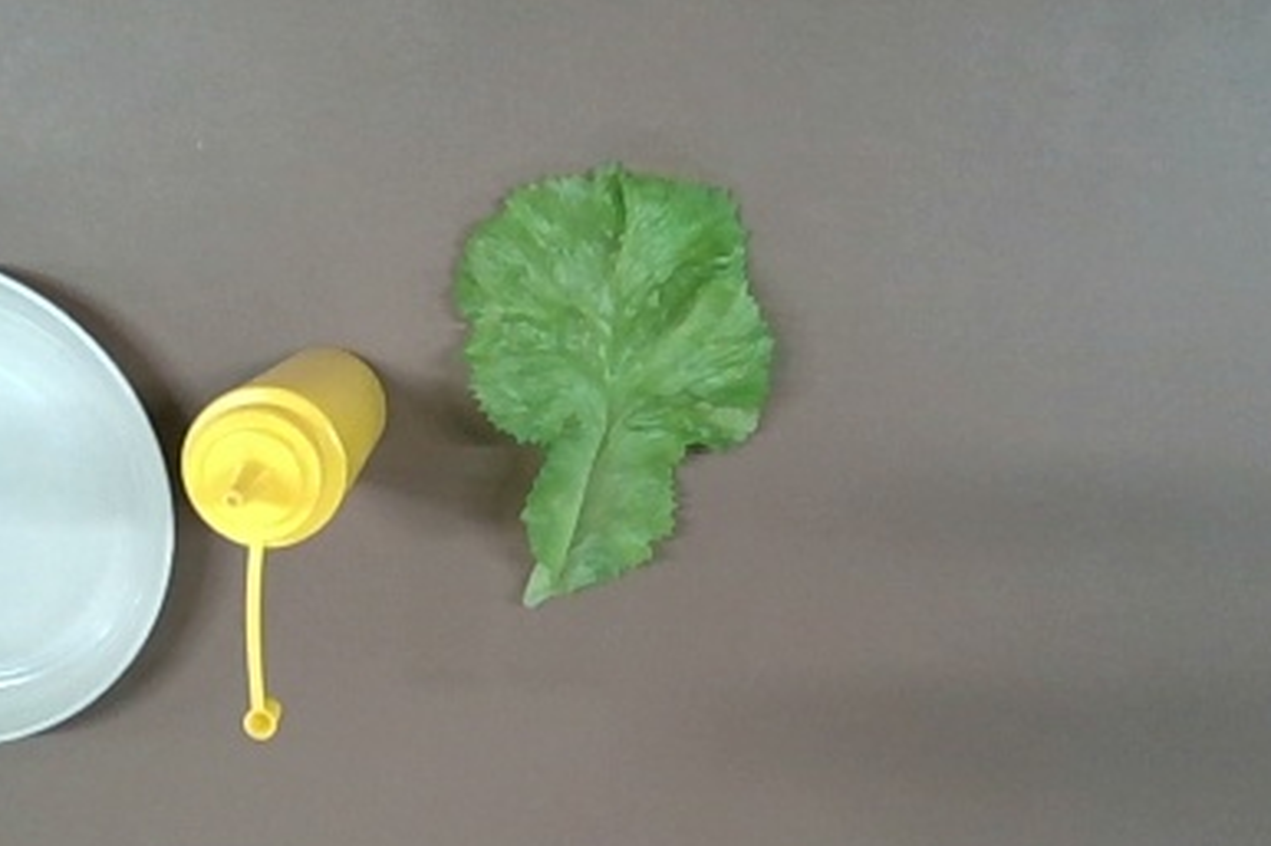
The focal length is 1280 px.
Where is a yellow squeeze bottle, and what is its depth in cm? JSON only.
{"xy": [271, 459], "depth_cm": 35.7}
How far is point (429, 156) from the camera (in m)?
0.476
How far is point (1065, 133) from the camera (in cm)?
46.4
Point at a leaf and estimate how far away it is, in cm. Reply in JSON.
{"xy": [623, 340], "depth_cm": 48.0}
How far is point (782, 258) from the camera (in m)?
0.481
